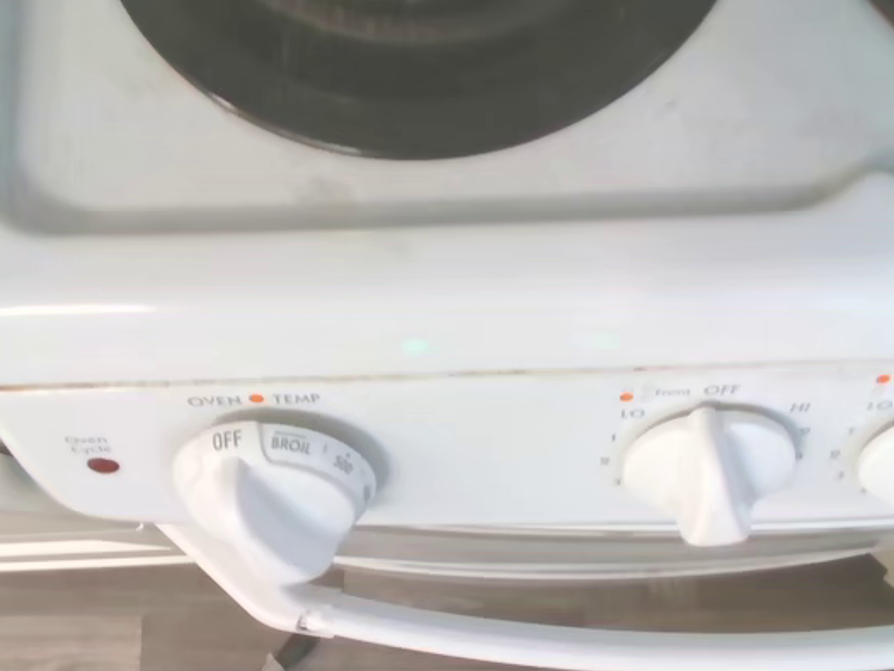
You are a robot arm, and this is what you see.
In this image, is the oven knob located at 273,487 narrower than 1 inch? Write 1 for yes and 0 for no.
0
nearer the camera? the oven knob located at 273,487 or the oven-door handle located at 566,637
oven knob
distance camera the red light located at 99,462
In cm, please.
32.0
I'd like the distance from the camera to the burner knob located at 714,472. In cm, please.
28.7
